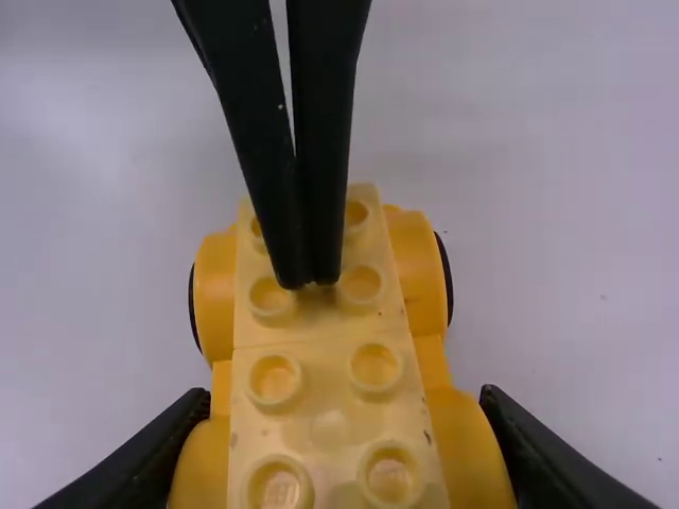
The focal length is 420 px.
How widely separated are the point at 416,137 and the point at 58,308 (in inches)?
5.39

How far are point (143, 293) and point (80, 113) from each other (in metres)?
0.11

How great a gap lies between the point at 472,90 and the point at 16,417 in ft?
0.64

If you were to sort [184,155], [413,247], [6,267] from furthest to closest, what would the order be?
[184,155] → [6,267] → [413,247]

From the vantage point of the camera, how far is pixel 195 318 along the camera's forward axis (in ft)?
0.29

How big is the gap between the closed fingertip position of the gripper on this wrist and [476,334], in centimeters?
4.4

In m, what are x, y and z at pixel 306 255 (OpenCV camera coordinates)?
(-0.006, -0.001, 0.067)

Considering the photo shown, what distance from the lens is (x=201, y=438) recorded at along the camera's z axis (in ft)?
0.23

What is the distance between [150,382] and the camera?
111 mm

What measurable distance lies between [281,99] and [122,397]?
92 mm

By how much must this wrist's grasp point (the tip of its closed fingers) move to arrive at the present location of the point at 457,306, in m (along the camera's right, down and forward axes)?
(0.033, -0.021, 0.024)

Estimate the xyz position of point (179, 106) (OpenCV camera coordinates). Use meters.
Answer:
(-0.072, -0.068, 0.184)

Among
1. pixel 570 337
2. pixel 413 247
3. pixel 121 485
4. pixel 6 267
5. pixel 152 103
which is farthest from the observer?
pixel 152 103

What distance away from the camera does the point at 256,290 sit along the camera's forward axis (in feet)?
0.26

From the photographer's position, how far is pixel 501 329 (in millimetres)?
114

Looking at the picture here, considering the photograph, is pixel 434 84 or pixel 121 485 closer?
pixel 121 485

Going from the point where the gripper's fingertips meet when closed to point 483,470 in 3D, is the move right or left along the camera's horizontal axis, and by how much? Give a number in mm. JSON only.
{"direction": "right", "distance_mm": 21}

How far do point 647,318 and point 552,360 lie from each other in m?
0.03

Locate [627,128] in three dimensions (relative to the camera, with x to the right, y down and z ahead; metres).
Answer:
(0.112, -0.051, 0.161)

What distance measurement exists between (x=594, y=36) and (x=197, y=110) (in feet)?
0.63

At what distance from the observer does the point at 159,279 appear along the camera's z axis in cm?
13.0

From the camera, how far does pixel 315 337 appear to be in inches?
2.86

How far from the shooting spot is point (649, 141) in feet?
0.51

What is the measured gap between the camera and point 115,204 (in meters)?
0.15

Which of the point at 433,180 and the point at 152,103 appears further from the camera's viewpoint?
the point at 152,103

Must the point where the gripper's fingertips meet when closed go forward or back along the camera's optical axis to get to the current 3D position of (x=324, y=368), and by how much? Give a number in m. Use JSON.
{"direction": "back", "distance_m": 0.025}

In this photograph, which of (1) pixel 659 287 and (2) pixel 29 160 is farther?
(2) pixel 29 160
